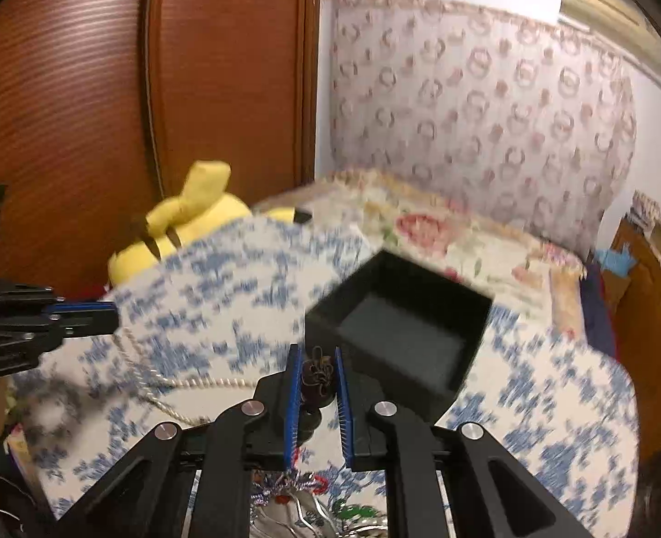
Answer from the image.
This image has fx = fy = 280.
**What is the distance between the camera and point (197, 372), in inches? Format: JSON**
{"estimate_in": 8.7}

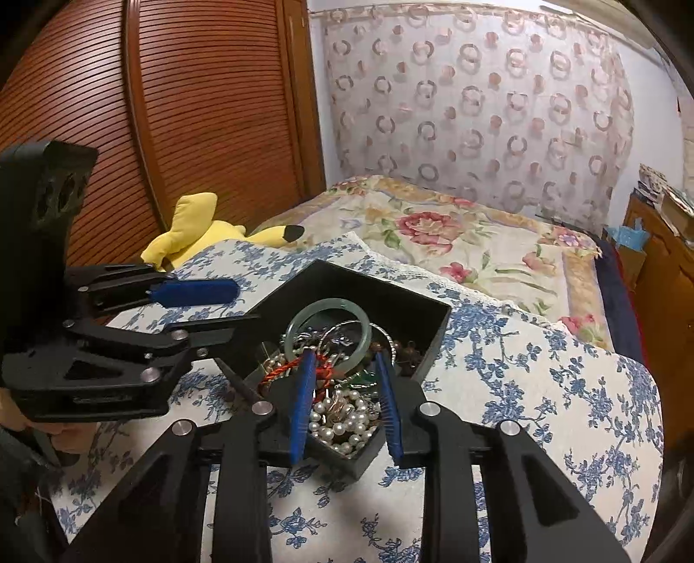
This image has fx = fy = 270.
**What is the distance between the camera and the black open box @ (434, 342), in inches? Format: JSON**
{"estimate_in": 6.2}

